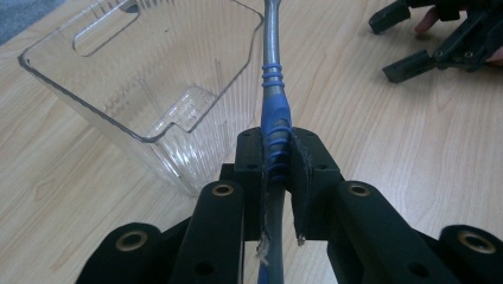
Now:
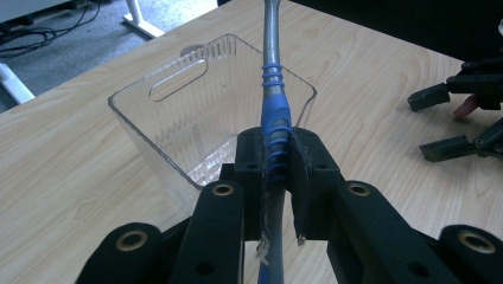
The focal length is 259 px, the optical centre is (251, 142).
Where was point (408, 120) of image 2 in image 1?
[371, 43]
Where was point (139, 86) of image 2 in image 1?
[56, 39]
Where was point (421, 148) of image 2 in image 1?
[384, 70]
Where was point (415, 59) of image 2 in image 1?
out of view
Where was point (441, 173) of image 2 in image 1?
[405, 93]
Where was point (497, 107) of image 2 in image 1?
[457, 16]
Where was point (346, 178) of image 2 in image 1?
[313, 112]
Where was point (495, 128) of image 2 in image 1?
[453, 37]
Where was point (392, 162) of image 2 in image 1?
[357, 89]
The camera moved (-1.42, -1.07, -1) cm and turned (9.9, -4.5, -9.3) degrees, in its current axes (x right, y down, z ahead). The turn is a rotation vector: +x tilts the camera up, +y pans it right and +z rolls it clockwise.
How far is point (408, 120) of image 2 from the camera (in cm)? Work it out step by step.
Same point in image 1: (371, 43)
Lens distortion: small
Corrected for the turn = (371, 43) rotated by (-9.9, 4.5, 9.3) degrees = (402, 110)
Parallax in y = 110 - 120 = -10 px
Pixels from centre = 110 - 142 = -32 px
Depth = (focal length * move down - pixels from centre * move ahead) / parallax = (259 * (-1.07) - (-32) * (-1)) / (-10) = (-277.13 - 32) / (-10) = -309.13 / (-10) = 30.9 cm
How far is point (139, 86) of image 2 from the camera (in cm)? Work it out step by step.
Same point in image 1: (56, 39)
Lens distortion: small
Corrected for the turn = (56, 39) rotated by (-9.9, 4.5, 9.3) degrees = (109, 67)
Parallax in x = 109 - 139 = -30 px
Pixels from centre = 109 - 251 = -142 px
Depth = (focal length * move right - pixels from centre * move ahead) / parallax = (259 * (-1.42) - (-142) * (-1)) / (-30) = (-367.78 - 142) / (-30) = -509.78 / (-30) = 17.0 cm
